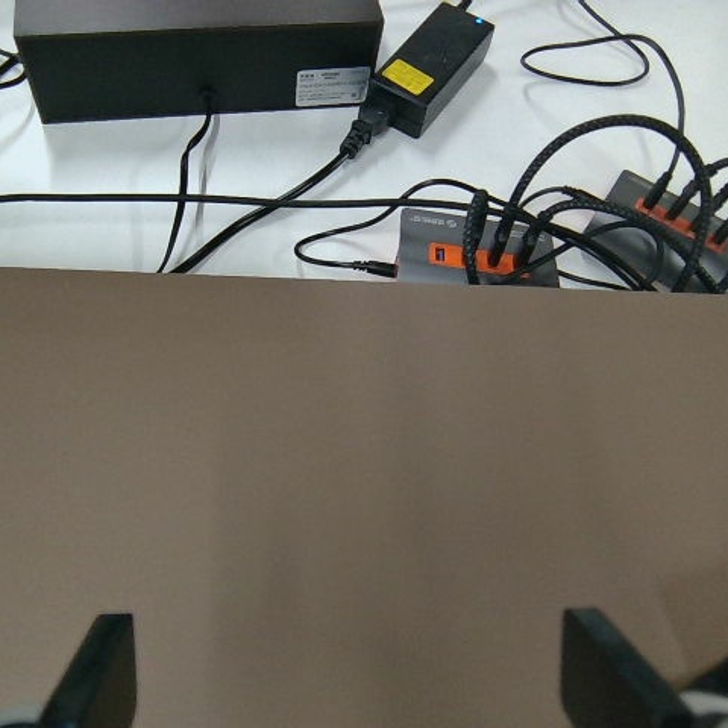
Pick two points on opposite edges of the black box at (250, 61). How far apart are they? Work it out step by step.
Actual span: about 22.1 cm
Endpoints: (25, 61), (375, 61)
Span in the image = 375 - 25 = 350 px
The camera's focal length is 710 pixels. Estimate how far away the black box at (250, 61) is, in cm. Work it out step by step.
Distance from the camera = focal length * actual span / span in the image = 710 * 22.1 / 350 = 44.8 cm
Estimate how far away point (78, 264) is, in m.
0.422
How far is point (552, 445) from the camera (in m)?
0.313
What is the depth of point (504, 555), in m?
0.287
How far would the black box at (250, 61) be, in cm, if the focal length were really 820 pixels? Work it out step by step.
Distance from the camera = focal length * actual span / span in the image = 820 * 22.1 / 350 = 51.8 cm
